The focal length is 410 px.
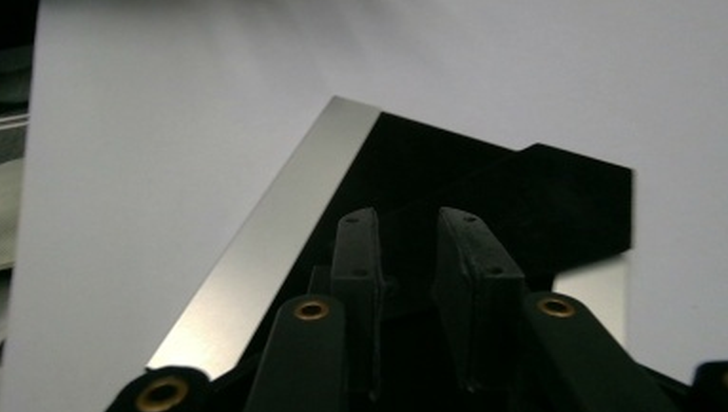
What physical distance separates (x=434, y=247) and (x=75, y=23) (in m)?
0.26

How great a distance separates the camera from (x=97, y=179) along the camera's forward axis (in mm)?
191

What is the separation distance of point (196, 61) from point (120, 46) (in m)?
0.05

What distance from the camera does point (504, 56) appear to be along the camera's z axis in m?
0.26

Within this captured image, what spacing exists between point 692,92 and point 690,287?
14.6 centimetres

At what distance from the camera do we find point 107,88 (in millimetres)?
226

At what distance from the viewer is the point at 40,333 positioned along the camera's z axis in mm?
150

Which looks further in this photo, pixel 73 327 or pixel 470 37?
pixel 470 37

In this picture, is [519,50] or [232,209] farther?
[519,50]

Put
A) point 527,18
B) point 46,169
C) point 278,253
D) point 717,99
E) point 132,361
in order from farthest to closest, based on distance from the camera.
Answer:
1. point 527,18
2. point 717,99
3. point 46,169
4. point 278,253
5. point 132,361

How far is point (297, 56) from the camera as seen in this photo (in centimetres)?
25.0

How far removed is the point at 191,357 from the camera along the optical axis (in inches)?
5.76

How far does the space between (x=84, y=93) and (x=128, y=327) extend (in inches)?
5.52

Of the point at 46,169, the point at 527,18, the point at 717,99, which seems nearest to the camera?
the point at 46,169

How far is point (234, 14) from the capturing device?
27.2 centimetres

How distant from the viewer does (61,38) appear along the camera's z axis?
0.25 metres

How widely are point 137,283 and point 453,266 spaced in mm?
133

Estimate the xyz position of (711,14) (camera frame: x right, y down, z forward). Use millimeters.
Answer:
(261, -144, 305)

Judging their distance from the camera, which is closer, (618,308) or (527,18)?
(618,308)

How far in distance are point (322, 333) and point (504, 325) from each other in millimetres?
33

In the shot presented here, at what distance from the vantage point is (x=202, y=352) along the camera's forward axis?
0.15m

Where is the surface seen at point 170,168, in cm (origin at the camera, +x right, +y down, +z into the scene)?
(-9.1, -1.8, 19.6)

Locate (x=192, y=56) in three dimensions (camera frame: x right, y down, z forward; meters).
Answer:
(-0.100, -0.088, 0.245)
